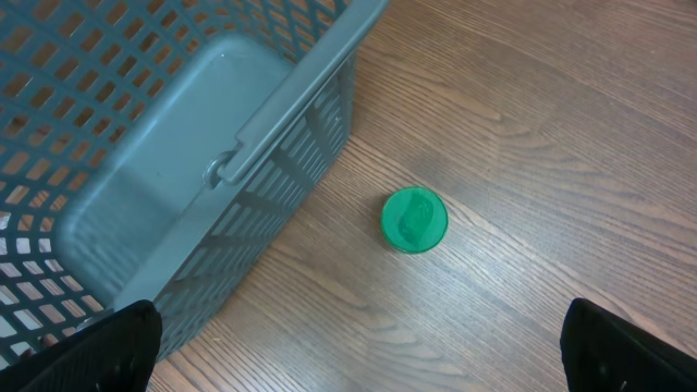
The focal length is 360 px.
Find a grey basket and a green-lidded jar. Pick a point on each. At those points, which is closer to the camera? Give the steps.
Grey basket: pixel (175, 103), depth ≈ 44.5 cm
Green-lidded jar: pixel (415, 212), depth ≈ 34.9 cm
Compare the depths: 34.9 < 44.5
Closer to the camera: green-lidded jar
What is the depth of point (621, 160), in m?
0.418
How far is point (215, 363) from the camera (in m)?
0.423
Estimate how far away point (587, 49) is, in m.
0.446
